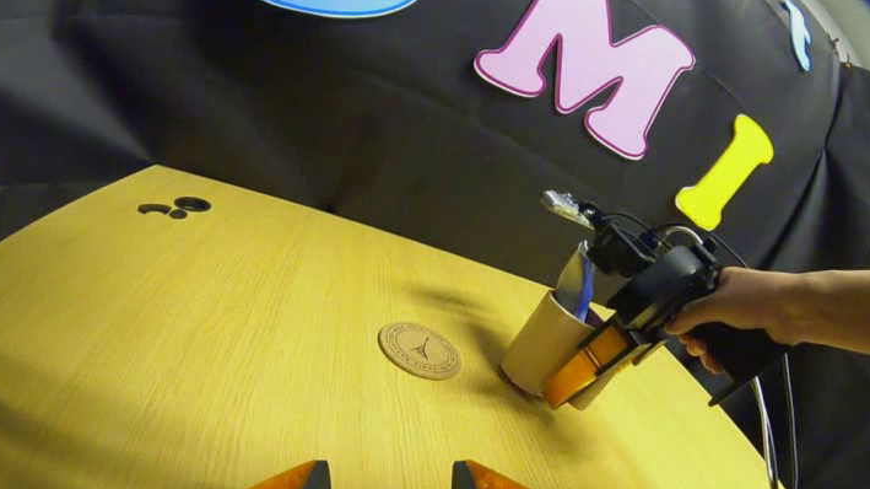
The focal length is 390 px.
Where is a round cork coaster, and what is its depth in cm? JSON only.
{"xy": [420, 350], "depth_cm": 39.5}
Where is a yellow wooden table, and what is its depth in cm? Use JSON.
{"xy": [168, 333], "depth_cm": 27.7}
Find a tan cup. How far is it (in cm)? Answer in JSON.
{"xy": [542, 339], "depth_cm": 37.9}
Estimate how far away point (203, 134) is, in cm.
52.5
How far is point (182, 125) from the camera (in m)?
0.504
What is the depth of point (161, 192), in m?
0.484
